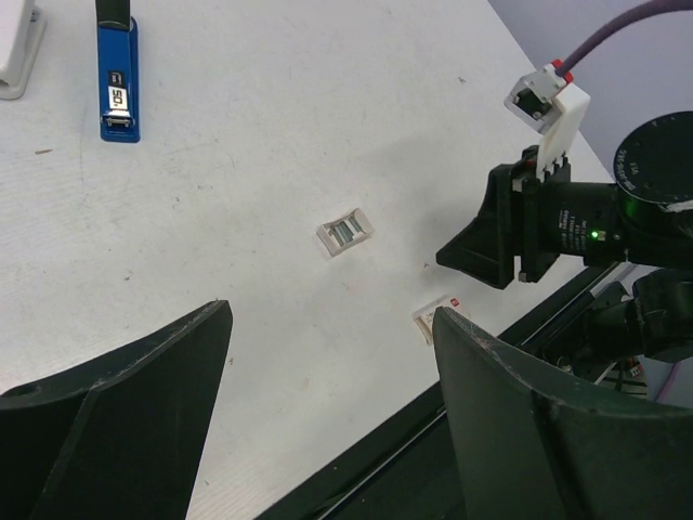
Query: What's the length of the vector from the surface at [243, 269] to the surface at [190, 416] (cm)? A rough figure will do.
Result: They're about 28 cm apart.
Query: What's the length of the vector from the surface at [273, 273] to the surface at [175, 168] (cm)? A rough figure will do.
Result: They're about 13 cm apart.
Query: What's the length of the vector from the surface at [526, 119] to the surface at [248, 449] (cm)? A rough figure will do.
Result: They're about 33 cm apart.
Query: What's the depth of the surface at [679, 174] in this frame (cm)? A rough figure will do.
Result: The surface at [679, 174] sits about 22 cm away.
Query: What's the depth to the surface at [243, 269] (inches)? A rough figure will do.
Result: About 15 in from the camera.
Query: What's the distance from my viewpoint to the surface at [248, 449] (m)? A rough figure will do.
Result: About 0.34 m from the camera.
